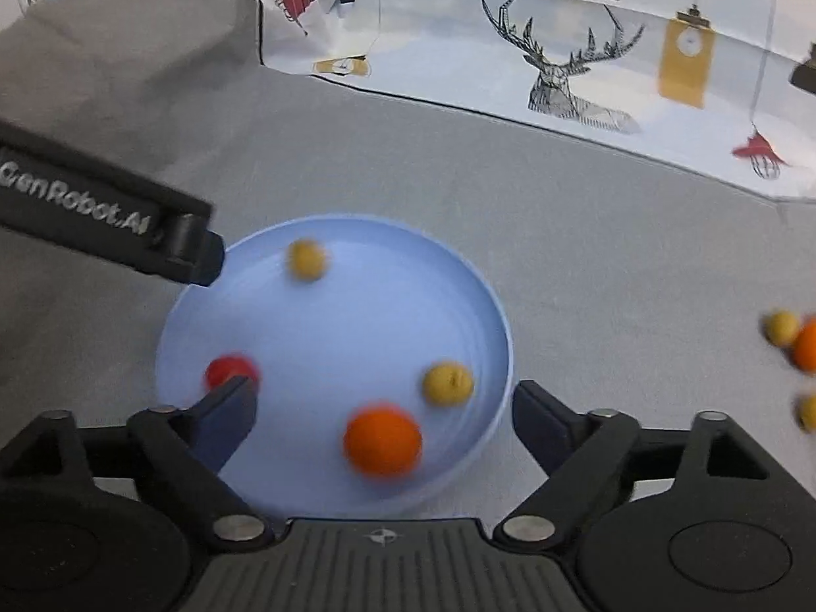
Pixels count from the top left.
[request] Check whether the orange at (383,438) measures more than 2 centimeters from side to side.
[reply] yes
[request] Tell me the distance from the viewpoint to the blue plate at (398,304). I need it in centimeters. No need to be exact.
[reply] 30
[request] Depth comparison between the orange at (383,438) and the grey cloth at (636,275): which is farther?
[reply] grey cloth
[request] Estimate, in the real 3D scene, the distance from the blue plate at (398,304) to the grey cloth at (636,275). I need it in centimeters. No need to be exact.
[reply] 17
